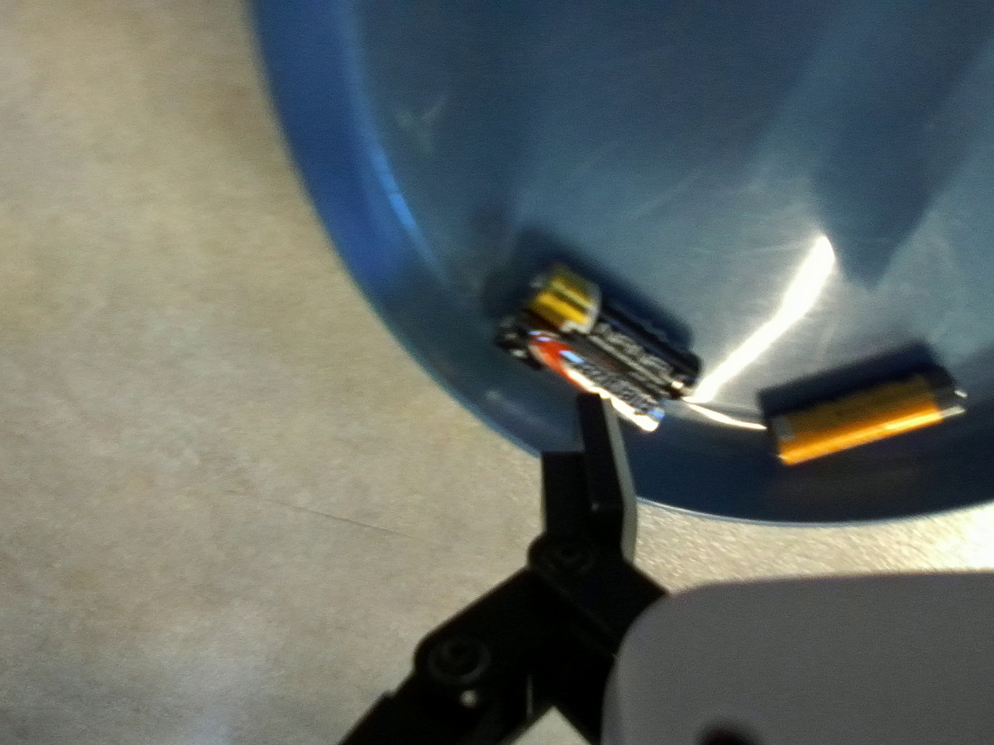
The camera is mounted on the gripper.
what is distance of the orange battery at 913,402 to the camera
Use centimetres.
Approx. 19.1 cm.
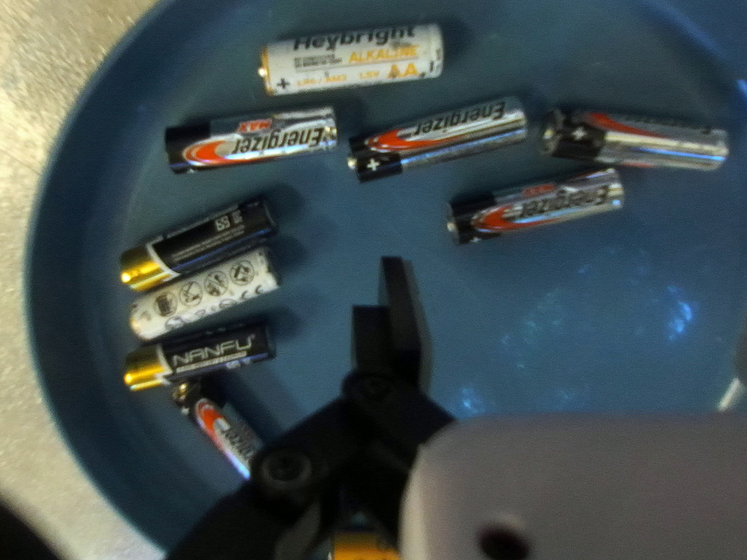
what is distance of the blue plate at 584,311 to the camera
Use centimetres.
Approx. 20.7 cm.
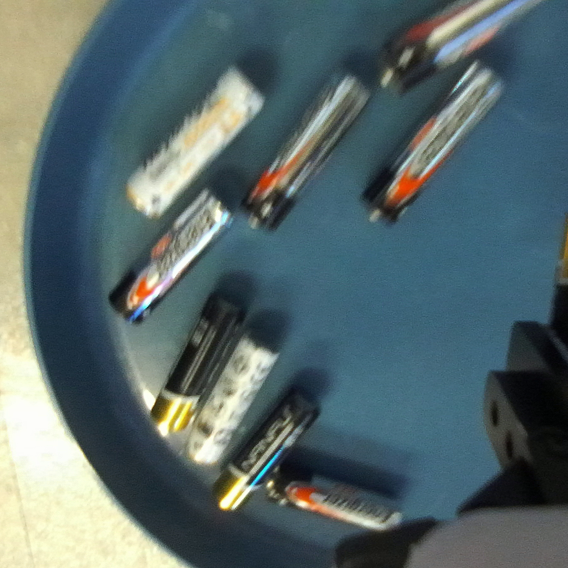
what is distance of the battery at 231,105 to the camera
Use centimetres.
Approx. 19.0 cm.
